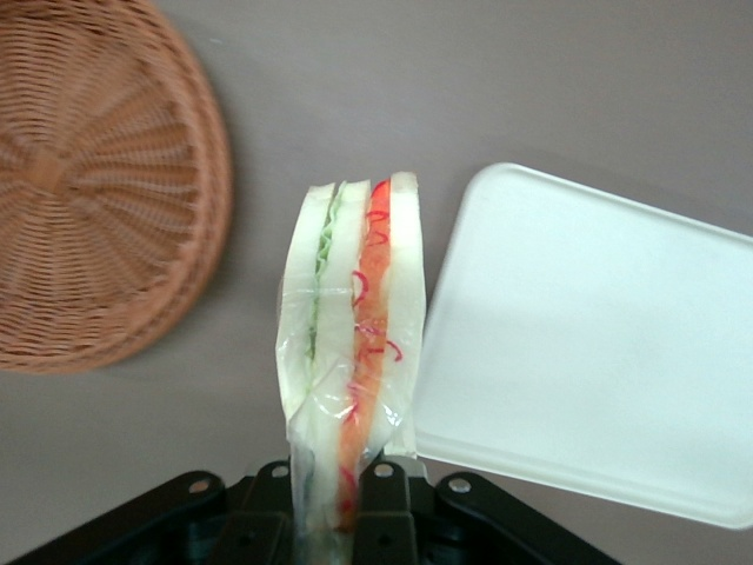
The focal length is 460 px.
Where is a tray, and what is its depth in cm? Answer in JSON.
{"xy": [588, 341], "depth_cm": 40.8}
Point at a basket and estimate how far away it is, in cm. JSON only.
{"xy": [95, 190], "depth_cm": 35.2}
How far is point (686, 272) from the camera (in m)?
0.399
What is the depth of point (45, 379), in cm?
39.5
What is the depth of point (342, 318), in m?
0.138
